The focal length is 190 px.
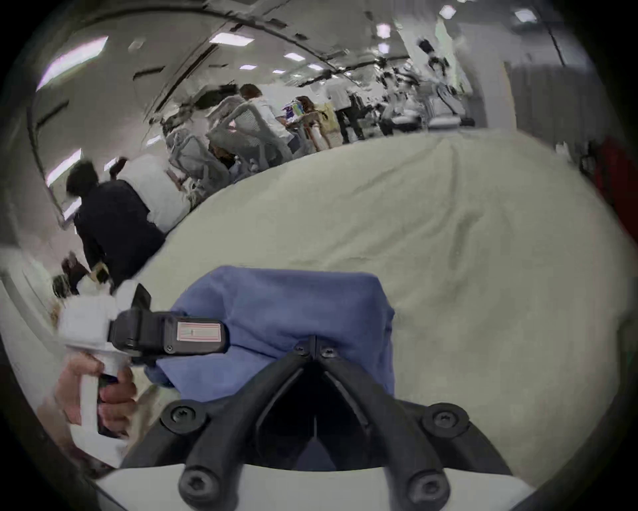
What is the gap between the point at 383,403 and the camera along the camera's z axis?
0.05m

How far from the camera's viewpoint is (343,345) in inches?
4.19

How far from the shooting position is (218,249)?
0.39 metres

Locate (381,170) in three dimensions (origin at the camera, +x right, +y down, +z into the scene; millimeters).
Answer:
(151, -205, 411)

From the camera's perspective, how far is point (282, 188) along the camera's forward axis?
0.56 m

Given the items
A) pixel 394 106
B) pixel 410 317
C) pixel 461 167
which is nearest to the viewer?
pixel 410 317

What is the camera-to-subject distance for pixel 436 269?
169 mm

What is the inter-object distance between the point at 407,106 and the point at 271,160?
121.89 inches

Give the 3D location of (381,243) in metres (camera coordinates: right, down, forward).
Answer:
(0.078, -0.016, 0.225)

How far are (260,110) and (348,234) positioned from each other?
113.0cm

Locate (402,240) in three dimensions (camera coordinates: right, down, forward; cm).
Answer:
(10.2, -1.9, 21.6)

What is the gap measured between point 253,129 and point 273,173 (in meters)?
0.50

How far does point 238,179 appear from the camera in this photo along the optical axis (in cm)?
159.9

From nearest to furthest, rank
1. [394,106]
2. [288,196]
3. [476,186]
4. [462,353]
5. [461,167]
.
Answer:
[462,353] → [476,186] → [461,167] → [288,196] → [394,106]

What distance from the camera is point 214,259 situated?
1.148ft

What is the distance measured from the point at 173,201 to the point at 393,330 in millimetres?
1563

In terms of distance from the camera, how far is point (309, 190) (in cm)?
46.1

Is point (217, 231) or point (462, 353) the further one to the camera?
point (217, 231)

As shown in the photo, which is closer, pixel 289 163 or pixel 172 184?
pixel 289 163

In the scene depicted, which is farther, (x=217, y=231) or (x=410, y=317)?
(x=217, y=231)

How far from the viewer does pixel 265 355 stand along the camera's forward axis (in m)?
0.12

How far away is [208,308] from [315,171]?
1.836 ft

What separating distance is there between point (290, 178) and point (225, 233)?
0.31m
